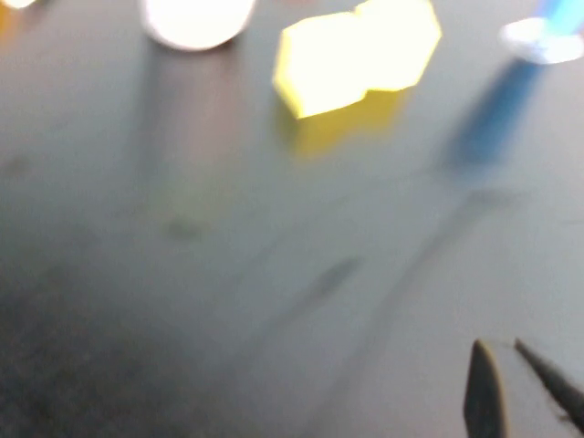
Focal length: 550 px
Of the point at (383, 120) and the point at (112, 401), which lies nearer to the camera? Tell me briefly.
The point at (112, 401) sits closer.

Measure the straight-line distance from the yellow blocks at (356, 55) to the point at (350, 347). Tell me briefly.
Approximately 17.4 cm.

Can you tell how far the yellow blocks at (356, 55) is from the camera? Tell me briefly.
The yellow blocks at (356, 55) sits about 31.9 cm away.

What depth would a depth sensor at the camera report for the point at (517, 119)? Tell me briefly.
Close to 34.5 cm.

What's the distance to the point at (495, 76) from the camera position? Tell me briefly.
37.1 cm.

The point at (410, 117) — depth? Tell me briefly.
That's 32.6 cm.

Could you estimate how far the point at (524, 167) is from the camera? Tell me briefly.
Roughly 32.0 cm.

